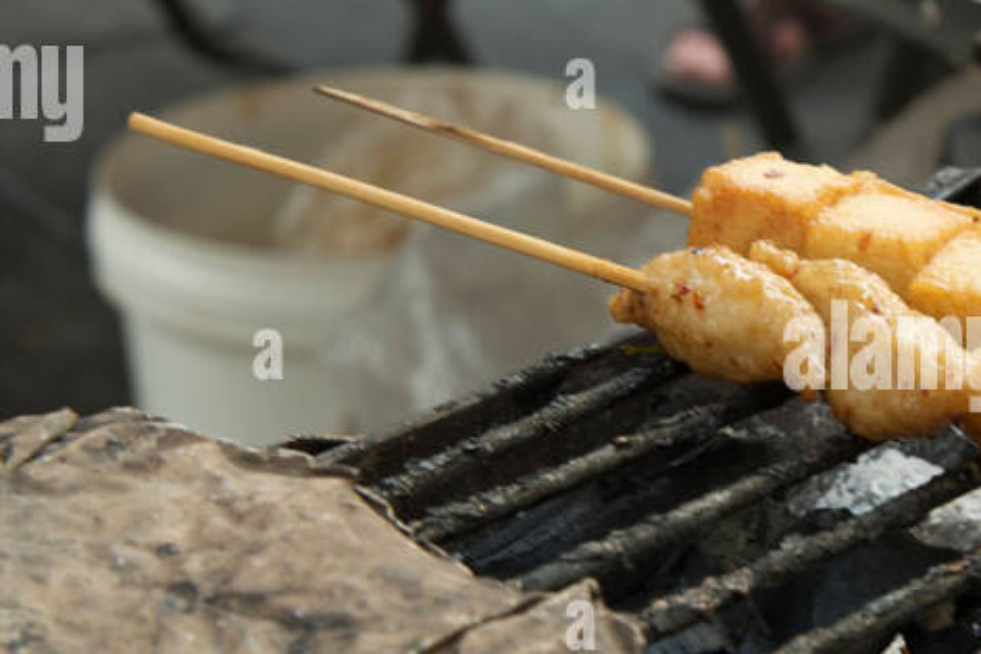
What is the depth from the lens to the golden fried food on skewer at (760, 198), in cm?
146.8
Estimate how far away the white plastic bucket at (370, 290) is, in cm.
209.2
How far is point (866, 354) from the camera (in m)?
1.39
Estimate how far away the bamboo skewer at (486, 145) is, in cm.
142.8
